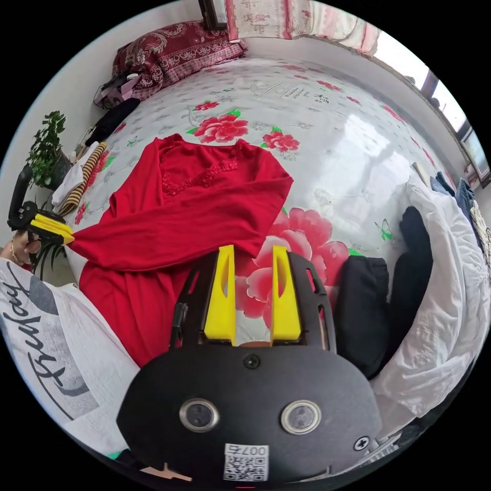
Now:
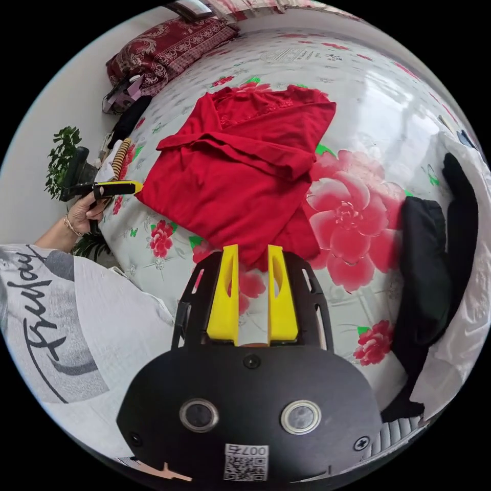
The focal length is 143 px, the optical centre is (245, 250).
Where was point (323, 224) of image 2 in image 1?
[263, 280]
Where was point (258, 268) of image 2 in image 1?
hidden
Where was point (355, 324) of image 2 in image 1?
hidden
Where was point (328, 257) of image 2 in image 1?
[264, 309]
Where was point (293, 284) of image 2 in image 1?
on the gripper
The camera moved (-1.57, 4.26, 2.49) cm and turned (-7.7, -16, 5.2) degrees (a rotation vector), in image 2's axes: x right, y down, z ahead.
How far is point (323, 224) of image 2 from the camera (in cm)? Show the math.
Same point in image 1: (263, 280)
Lens distortion: too large to triangulate
Estimated depth ≈ 16.2 cm
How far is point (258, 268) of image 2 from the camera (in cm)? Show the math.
Same point in image 1: hidden, so can't triangulate
Estimated depth ≈ 18.9 cm
